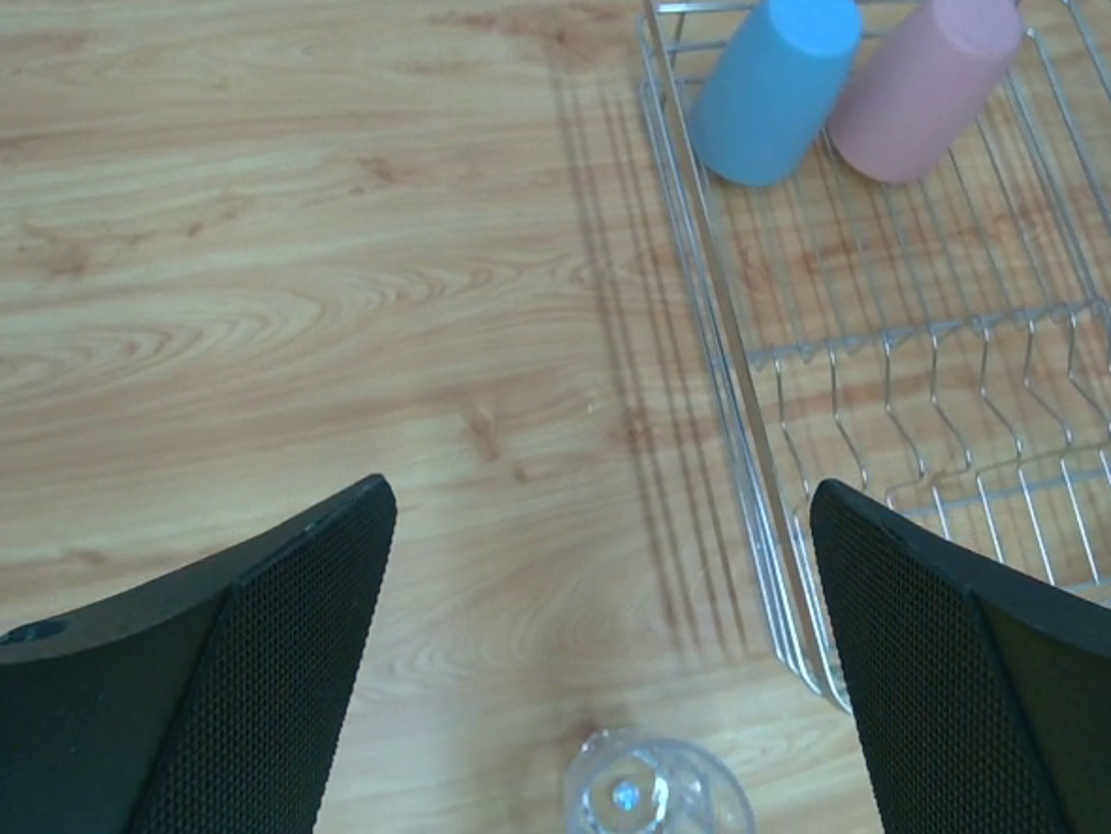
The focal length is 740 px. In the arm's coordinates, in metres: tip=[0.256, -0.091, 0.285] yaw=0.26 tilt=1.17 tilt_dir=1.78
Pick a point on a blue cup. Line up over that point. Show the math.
Blue cup: pixel (769, 95)
Where the gripper would land: (536, 572)
Gap right in the picture ≈ 0.111 m
Gap up in the picture ≈ 0.246 m
Picture right, in the arm's axes = (cos(yaw), sin(yaw)) = (cos(0.26), sin(0.26)) = (0.966, 0.257)
Picture up, in the arm's axes = (-sin(yaw), cos(yaw)) = (-0.257, 0.966)
Move = gap right × picture right + gap up × picture up = 0.111 × (0.966, 0.257) + 0.246 × (-0.257, 0.966) = (0.044, 0.266) m
Goal = tip + move = (0.256, -0.091) + (0.044, 0.266) = (0.300, 0.175) m
Distance to move = √(0.044² + 0.266²) = 0.270 m
Lined up already (within 0.02 m)? 0.270 ≥ 0.02, so no
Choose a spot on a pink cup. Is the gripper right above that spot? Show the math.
Pink cup: pixel (923, 89)
Where the gripper would land: (536, 572)
Gap right in the picture ≈ 0.201 m
Gap up in the picture ≈ 0.259 m
Picture right, in the arm's axes = (cos(yaw), sin(yaw)) = (cos(0.26), sin(0.26)) = (0.966, 0.257)
Picture up, in the arm's axes = (-sin(yaw), cos(yaw)) = (-0.257, 0.966)
Move = gap right × picture right + gap up × picture up = 0.201 × (0.966, 0.257) + 0.259 × (-0.257, 0.966) = (0.128, 0.302) m
Goal = tip + move = (0.256, -0.091) + (0.128, 0.302) = (0.384, 0.211) m
Distance to move = √(0.128² + 0.302²) = 0.328 m
Lined up (within 0.02 m)? 0.328 ≥ 0.02, so no
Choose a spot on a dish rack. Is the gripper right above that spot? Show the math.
Dish rack: pixel (961, 345)
Where the gripper would land: (536, 572)
Gap right in the picture ≈ 0.277 m
Gap up in the picture ≈ 0.151 m
Picture right, in the arm's axes = (cos(yaw), sin(yaw)) = (cos(0.26), sin(0.26)) = (0.966, 0.257)
Picture up, in the arm's axes = (-sin(yaw), cos(yaw)) = (-0.257, 0.966)
Move = gap right × picture right + gap up × picture up = 0.277 × (0.966, 0.257) + 0.151 × (-0.257, 0.966) = (0.229, 0.217) m
Goal = tip + move = (0.256, -0.091) + (0.229, 0.217) = (0.485, 0.126) m
Distance to move = √(0.229² + 0.217²) = 0.315 m
Lined up (within 0.02 m)? 0.315 ≥ 0.02, so no
